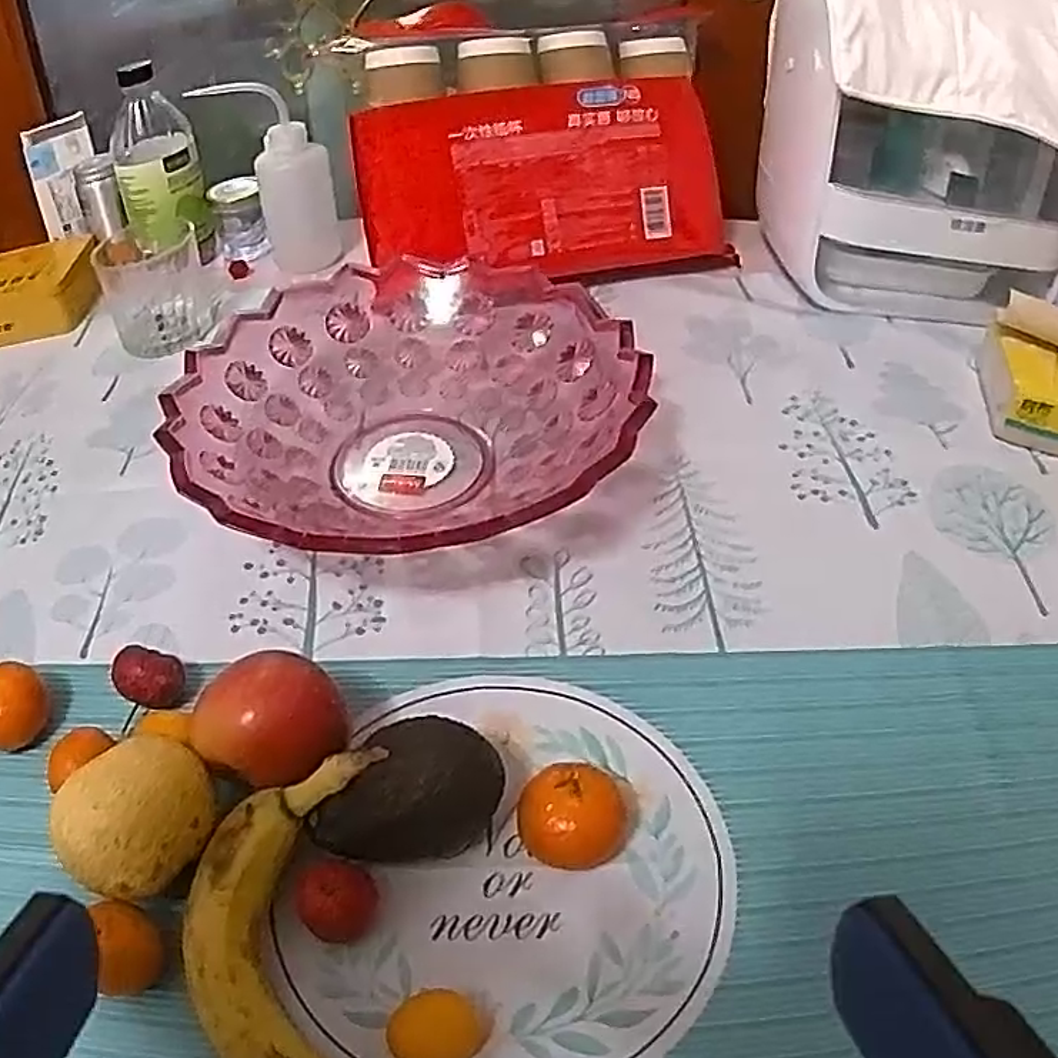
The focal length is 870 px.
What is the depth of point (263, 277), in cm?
68.6
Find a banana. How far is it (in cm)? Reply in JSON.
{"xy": [236, 877], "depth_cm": 32.8}
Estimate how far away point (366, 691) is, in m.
0.423
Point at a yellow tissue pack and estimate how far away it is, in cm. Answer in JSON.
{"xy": [14, 297], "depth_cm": 63.0}
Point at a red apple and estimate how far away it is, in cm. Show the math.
Location: (267, 717)
Opposite edges: (212, 765), (325, 674)
Size in the image = sqrt((325 - 212)^2 + (765 - 674)^2) = 145 px
Real size ≈ 6.2 cm
Distance from the camera = focal length * real size / size in the image = 870 * 6.2 / 145 = 37.2 cm
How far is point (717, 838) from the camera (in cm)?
36.6
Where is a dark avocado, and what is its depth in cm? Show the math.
Location: (434, 794)
Opposite edges: (373, 862), (465, 726)
Size in the image = sqrt((465 - 373)^2 + (862 - 726)^2) = 164 px
Real size ≈ 6.7 cm
Distance from the camera = focal length * real size / size in the image = 870 * 6.7 / 164 = 35.5 cm
